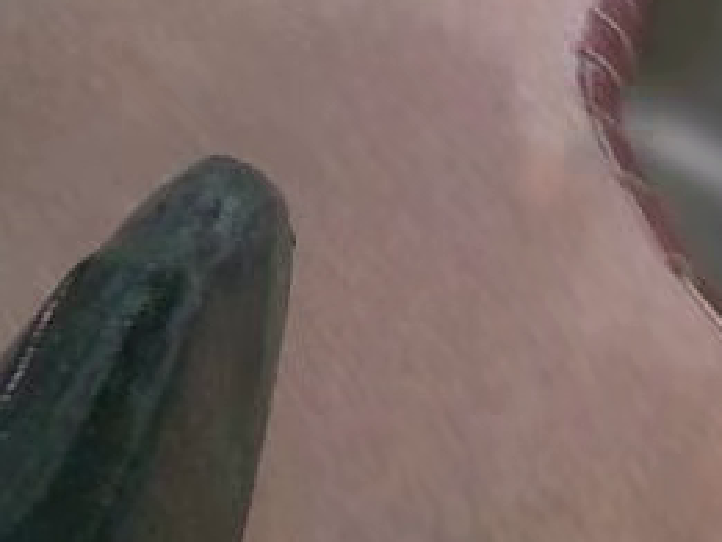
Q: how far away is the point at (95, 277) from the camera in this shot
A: The point at (95, 277) sits about 7.8 centimetres away.
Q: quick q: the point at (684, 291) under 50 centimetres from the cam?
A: yes
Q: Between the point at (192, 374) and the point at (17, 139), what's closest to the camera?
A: The point at (192, 374) is nearer the lens.
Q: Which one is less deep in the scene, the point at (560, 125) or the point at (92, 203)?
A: I'd say the point at (92, 203).
